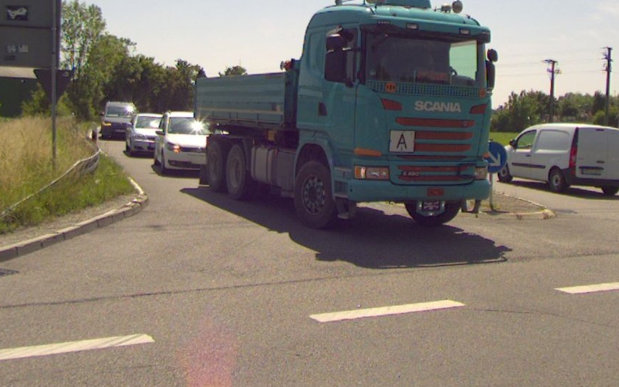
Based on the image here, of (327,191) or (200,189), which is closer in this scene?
(327,191)

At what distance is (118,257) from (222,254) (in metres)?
1.25

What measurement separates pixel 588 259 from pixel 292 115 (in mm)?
4855

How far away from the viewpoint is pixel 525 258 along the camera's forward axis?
9311 mm

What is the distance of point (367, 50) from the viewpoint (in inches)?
449

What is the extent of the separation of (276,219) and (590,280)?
4841mm

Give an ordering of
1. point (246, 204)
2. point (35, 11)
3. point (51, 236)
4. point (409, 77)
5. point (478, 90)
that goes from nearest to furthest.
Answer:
point (51, 236) < point (409, 77) < point (478, 90) < point (246, 204) < point (35, 11)

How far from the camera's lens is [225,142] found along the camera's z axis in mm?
15028

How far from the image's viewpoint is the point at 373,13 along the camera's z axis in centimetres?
989

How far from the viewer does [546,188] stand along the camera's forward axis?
60.9 ft

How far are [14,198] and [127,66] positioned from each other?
7031cm

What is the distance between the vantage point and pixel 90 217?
399 inches

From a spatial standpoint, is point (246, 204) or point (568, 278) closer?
point (568, 278)

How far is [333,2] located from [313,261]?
425 cm

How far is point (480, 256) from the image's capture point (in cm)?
925

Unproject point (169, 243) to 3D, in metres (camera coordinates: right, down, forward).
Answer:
(-1.79, 0.61, 9.06)

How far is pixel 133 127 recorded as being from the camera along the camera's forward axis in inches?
956

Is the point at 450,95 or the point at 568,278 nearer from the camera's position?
the point at 568,278

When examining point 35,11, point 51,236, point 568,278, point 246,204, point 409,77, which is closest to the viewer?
point 568,278

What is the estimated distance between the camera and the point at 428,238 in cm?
1028

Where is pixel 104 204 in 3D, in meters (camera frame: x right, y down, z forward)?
(-3.22, 0.17, 11.05)

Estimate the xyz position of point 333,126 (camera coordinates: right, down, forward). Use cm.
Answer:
(34, -95, 1045)

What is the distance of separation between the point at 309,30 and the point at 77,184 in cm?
471
